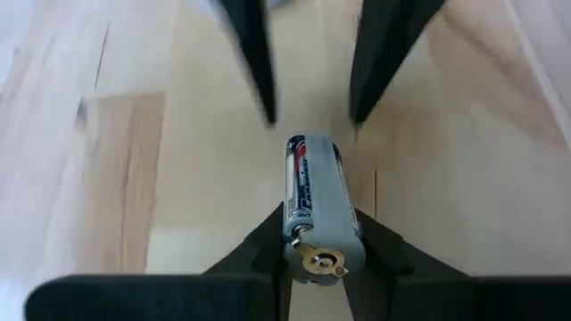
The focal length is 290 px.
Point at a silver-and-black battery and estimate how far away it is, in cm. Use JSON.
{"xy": [324, 252], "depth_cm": 7.0}
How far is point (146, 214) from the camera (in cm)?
12.6
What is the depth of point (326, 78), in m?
0.146
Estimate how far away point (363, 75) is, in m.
0.100
